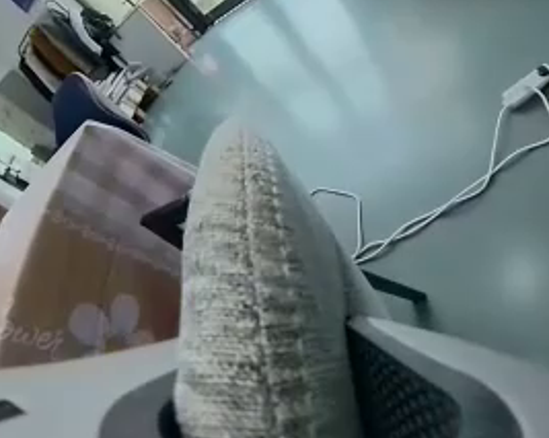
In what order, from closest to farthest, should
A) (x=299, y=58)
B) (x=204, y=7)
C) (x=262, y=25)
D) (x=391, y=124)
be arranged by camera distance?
(x=391, y=124) → (x=299, y=58) → (x=262, y=25) → (x=204, y=7)

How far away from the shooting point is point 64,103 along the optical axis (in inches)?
45.25

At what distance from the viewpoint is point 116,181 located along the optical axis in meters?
0.51

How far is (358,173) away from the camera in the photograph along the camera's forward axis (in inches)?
40.59

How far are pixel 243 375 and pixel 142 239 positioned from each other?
496 millimetres

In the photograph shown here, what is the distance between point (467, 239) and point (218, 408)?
810mm

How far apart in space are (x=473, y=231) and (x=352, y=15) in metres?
1.48

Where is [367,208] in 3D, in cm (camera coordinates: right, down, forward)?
(29.2, -2.9, 95.0)

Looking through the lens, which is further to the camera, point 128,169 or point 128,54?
point 128,54

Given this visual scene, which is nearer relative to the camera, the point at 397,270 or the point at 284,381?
the point at 284,381

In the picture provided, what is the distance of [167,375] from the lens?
85 millimetres

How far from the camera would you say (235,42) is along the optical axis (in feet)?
8.02

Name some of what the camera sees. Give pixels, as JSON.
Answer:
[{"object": "cable", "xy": [494, 167]}]

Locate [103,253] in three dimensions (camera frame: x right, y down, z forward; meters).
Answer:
(-0.262, 0.058, 0.461)

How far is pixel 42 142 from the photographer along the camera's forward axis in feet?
13.70

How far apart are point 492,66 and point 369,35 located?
711 mm

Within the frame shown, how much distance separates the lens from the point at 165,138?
236.8 centimetres

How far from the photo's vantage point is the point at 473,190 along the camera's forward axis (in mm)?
740
